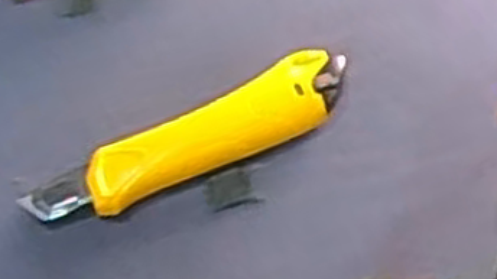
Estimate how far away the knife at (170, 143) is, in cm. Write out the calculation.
Edge pixels: (37, 220), (347, 66)
Physical size parallel to the image plane ≈ 16.4 cm
Apparent size = √((347 - 37)² + (220 - 66)²) = 346 px
Focal length ≈ 1050 px
Depth = focal length × physical size / apparent size = 1050 × 16.4 / 346 = 49.8 cm
